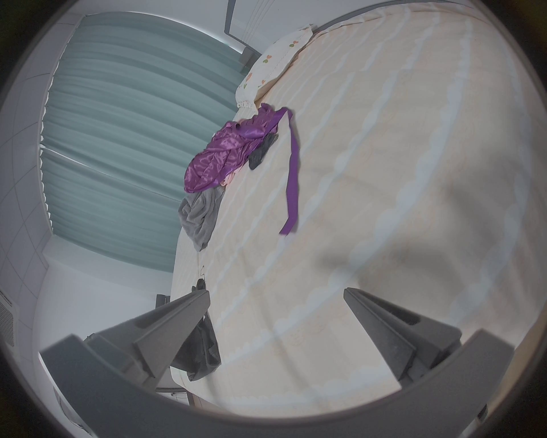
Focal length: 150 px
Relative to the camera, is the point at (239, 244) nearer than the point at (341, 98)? no
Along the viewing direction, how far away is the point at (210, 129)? ~50in
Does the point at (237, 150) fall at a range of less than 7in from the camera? no
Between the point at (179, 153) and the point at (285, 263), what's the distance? ~66in
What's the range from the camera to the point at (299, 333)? ~5in
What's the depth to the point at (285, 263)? ~6in
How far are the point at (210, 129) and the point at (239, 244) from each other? ~58in
